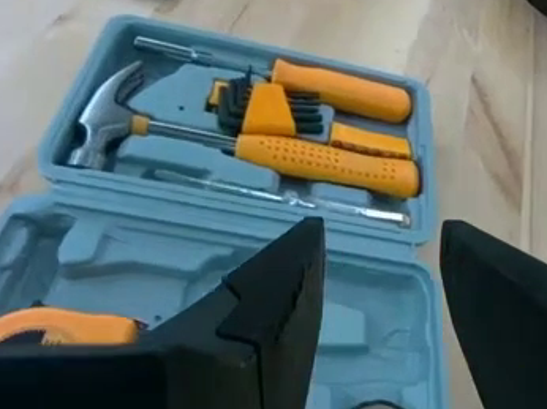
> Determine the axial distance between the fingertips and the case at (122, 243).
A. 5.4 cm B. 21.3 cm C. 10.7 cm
C.
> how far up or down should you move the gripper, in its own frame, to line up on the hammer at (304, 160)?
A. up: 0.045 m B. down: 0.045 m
B.
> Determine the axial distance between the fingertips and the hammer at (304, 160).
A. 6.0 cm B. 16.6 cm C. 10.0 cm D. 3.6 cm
B.
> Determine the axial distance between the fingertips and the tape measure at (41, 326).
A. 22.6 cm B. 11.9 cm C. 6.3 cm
C.
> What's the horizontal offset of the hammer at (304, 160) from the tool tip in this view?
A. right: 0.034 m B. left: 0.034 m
B.
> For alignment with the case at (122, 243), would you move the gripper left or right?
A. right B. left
B.
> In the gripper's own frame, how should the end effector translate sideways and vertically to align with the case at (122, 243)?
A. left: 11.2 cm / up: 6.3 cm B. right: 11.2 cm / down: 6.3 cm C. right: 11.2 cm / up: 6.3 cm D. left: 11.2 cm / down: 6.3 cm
D.
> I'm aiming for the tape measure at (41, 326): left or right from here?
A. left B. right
A.
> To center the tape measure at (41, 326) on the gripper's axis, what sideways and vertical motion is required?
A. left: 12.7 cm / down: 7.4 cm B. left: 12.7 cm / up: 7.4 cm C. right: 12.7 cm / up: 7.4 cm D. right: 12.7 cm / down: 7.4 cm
A.
